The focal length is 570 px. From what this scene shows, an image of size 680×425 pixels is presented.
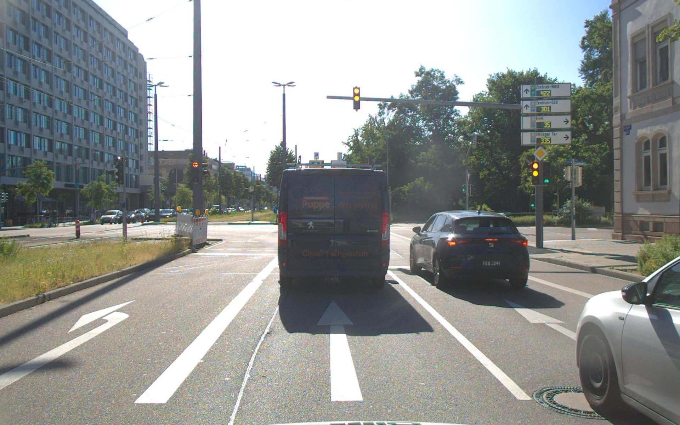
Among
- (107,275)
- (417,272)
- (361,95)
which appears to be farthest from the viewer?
(361,95)

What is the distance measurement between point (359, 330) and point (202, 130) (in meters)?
17.6

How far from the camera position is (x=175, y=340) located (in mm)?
6574

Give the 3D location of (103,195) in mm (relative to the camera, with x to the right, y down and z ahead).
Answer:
(-30814, -1629, 72880)

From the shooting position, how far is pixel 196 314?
8.15 metres

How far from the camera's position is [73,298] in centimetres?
952

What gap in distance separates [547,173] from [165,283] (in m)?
37.5

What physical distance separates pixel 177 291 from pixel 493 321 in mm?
5651

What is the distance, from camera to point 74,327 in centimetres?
726

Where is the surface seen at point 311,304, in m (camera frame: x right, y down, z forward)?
(-0.54, 1.44, 9.13)

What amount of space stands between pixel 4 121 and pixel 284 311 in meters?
68.4

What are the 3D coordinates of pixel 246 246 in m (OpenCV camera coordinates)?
(-3.84, 1.39, 22.10)

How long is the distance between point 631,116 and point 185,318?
20579 millimetres

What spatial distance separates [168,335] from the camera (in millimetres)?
6772

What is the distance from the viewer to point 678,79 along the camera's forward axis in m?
19.7

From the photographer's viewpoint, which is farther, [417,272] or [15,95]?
[15,95]

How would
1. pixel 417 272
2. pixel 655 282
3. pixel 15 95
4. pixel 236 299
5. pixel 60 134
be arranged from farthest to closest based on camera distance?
pixel 60 134 → pixel 15 95 → pixel 417 272 → pixel 236 299 → pixel 655 282

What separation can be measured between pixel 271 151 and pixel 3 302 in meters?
51.9

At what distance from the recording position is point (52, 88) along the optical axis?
7603 centimetres

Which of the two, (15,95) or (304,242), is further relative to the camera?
(15,95)

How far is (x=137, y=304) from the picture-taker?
8850 mm

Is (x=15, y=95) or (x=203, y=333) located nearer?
(x=203, y=333)

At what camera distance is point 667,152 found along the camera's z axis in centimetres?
2027
